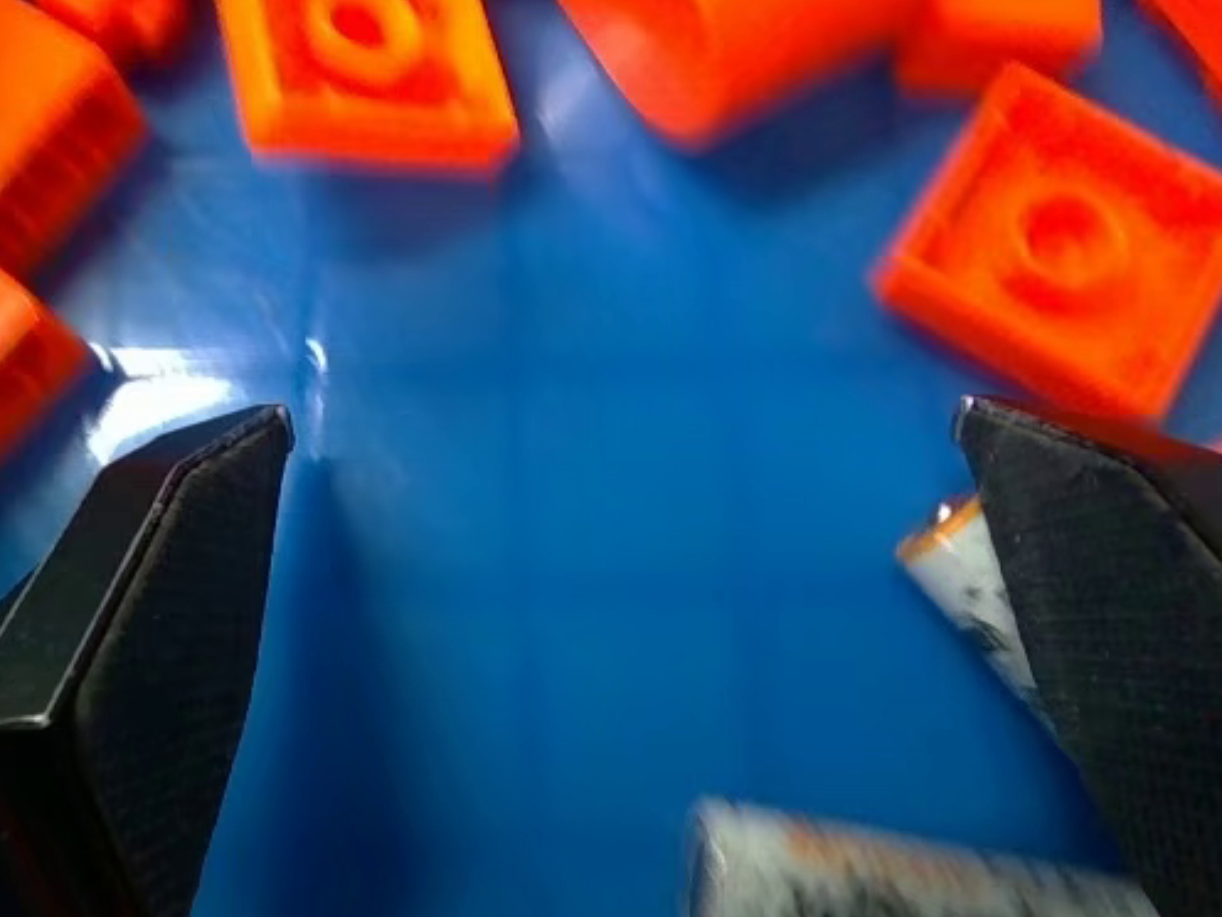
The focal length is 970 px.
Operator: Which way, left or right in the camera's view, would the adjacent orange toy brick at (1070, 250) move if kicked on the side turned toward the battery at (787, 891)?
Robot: right
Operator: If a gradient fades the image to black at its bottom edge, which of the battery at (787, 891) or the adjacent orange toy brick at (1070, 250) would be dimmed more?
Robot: the battery
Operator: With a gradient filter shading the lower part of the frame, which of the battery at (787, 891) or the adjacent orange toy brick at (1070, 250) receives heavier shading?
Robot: the battery
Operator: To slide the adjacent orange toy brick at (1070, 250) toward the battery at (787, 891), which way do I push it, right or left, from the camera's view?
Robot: left
